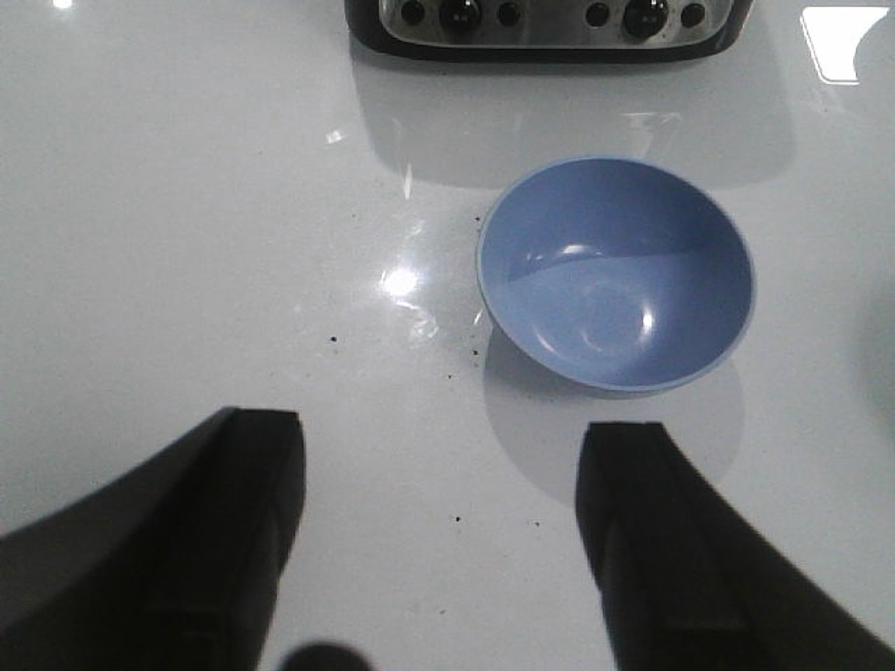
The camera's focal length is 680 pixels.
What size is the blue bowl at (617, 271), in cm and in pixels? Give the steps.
Real size: about 13.4 cm
Opposite edges: (488, 215), (742, 332)
Apparent size = sqrt((742 - 488)^2 + (332 - 215)^2) = 280 px
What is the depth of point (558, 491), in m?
0.337
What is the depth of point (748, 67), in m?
0.480
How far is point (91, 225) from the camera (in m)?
0.412
